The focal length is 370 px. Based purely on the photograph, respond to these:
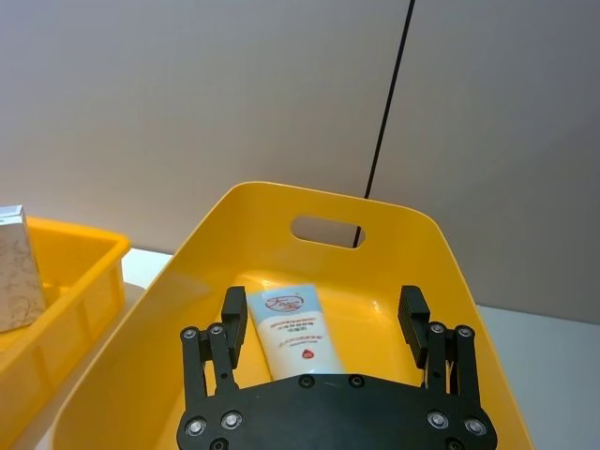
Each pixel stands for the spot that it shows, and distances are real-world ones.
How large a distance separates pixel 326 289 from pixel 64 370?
9.91 inches

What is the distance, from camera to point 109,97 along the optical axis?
36.5 centimetres

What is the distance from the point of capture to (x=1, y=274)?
0.290 metres

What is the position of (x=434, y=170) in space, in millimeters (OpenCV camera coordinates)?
(134, -55, 371)

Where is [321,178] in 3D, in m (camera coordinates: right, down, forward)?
(0.020, -0.049, 0.387)

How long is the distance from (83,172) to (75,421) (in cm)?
32.4

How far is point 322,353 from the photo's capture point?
11.36 inches

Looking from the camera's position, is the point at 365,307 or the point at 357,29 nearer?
the point at 357,29

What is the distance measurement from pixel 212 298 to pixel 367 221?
0.555 ft

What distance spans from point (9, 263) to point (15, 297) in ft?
0.108

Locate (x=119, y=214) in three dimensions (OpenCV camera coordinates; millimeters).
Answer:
(-214, -13, 431)

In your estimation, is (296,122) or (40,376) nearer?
(40,376)

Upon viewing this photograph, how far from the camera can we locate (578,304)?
42.9 centimetres

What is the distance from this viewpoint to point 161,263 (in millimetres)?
428

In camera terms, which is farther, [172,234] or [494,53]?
[172,234]

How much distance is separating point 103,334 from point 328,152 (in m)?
0.270

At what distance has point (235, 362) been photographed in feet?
0.473

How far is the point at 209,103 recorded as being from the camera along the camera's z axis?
0.359 metres

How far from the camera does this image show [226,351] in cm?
14.0

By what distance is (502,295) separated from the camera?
0.435 metres

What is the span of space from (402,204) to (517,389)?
0.207m

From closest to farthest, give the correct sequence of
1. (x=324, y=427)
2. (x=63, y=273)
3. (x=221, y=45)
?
(x=324, y=427)
(x=221, y=45)
(x=63, y=273)

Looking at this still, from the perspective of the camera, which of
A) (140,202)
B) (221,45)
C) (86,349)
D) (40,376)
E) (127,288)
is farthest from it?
(140,202)
